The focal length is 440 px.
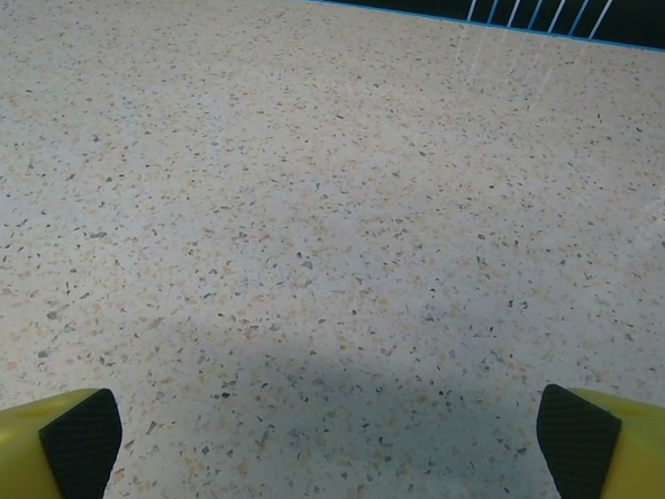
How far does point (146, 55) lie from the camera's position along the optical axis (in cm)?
30.7

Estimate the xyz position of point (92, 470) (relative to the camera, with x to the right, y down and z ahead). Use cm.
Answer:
(-4.7, 4.3, 8.4)

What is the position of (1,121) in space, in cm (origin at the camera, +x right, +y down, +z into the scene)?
(-19.5, -7.5, 25.2)

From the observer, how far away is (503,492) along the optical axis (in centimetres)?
15.4

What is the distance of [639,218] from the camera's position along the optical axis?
0.245 m

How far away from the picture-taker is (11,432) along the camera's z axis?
7.0cm

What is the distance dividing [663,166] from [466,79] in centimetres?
13.8

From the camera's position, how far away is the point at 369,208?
0.233 metres

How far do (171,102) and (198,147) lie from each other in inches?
1.92

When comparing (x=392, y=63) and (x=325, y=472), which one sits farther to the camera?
(x=392, y=63)

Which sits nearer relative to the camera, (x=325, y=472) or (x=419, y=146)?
(x=325, y=472)

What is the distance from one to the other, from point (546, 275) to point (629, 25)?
12.10 inches

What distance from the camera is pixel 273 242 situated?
0.214m

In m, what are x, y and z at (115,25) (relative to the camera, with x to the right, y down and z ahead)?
(-0.167, -0.172, 0.330)

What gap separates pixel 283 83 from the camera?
0.298 metres

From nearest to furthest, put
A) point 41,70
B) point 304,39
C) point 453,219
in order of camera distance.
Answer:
point 453,219 < point 41,70 < point 304,39

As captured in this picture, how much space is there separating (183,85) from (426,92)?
164 mm

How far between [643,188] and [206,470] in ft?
0.908

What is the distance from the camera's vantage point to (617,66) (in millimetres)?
349

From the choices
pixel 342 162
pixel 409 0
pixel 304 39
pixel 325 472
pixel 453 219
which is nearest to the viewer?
pixel 325 472

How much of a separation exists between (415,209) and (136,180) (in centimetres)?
14.9

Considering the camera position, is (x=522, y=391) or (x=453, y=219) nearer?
(x=522, y=391)

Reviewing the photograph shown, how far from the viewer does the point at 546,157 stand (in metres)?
0.271
